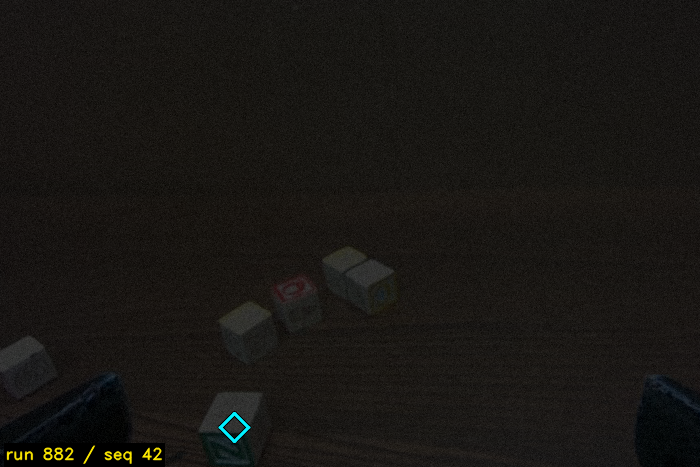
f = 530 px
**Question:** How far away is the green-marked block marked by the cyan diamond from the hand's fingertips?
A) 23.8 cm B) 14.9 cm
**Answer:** A

